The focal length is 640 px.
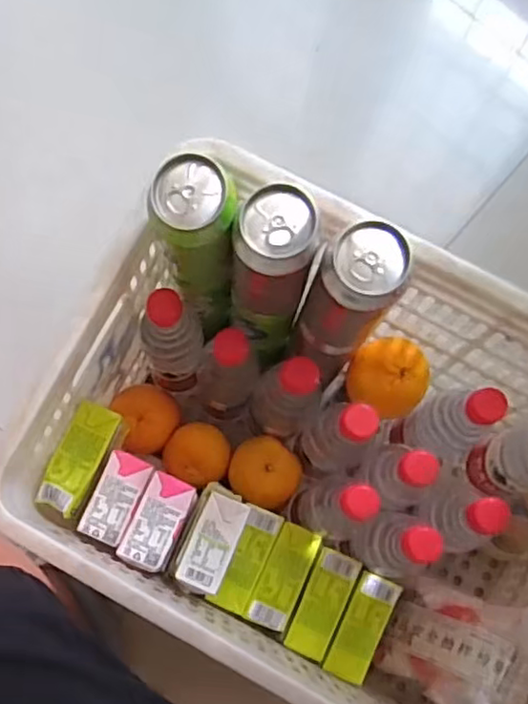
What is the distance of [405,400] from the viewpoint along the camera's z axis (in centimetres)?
63.3

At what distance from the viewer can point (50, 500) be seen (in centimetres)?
54.1

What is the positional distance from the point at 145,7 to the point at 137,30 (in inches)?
1.12

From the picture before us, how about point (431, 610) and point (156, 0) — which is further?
point (156, 0)

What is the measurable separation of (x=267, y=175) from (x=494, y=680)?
0.508m

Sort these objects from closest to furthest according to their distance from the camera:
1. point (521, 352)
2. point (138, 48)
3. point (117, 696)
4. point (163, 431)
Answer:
point (117, 696) < point (521, 352) < point (163, 431) < point (138, 48)

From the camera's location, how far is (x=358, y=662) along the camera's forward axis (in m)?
0.583

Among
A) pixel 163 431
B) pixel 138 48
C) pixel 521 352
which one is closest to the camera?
pixel 521 352

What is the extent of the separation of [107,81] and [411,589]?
2.490 feet

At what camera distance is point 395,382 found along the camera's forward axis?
2.047ft

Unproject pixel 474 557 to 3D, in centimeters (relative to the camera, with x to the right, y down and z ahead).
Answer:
(24.7, 24.9, 75.7)

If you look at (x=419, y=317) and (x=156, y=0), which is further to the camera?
(x=156, y=0)

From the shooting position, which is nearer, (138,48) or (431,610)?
(431,610)

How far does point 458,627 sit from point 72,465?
418 millimetres

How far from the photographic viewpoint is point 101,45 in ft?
3.044

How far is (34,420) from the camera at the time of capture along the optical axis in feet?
1.603

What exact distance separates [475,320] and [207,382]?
9.67 inches

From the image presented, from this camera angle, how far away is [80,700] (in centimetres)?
29.8

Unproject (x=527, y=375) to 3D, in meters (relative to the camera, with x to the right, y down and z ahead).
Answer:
(0.233, 0.030, 0.616)

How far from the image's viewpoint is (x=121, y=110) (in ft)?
3.106

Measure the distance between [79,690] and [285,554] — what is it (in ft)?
1.089

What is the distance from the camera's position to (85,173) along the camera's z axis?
3.027ft

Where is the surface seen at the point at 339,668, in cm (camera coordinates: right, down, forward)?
(7.5, 30.9, 58.4)
